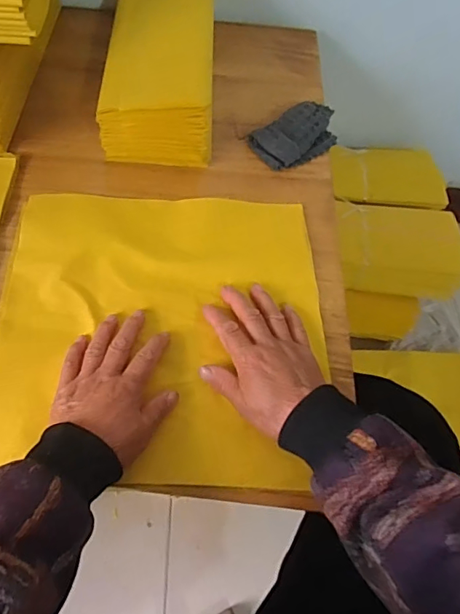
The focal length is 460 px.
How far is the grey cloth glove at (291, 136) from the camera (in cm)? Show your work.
Edges: (259, 158), (333, 112)
True size: about 11.1 cm
Apparent size = sqrt((333 - 259)^2 + (158 - 112)^2) = 87 px
Distance from the camera = focal length * true size / apparent size = 460 * 11.1 / 87 = 58.7 cm
